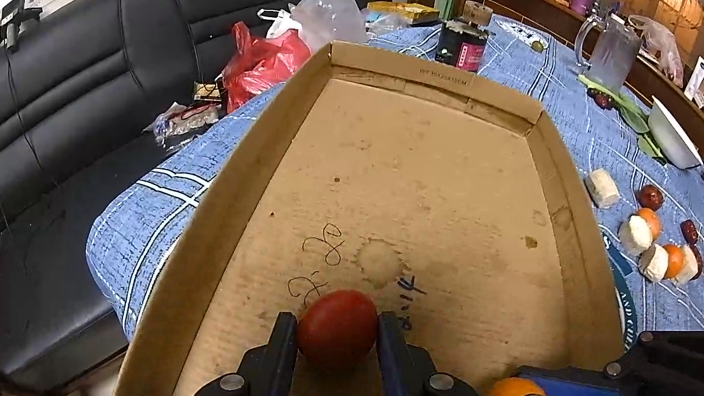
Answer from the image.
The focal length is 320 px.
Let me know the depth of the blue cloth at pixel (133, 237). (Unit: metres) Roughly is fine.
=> 0.16 metres.
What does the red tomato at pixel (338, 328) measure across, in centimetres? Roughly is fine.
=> 3 centimetres.
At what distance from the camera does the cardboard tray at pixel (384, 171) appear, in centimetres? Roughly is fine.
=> 20 centimetres.
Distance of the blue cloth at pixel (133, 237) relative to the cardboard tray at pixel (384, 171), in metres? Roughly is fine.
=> 0.16 metres.
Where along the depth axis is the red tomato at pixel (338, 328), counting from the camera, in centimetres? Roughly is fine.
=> 11 centimetres.
